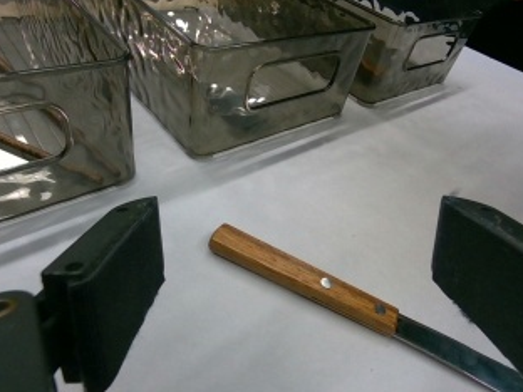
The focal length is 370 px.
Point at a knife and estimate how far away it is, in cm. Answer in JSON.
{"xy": [233, 245], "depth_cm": 18.2}
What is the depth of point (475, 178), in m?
0.29
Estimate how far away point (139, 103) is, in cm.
27.7
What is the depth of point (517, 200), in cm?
27.3
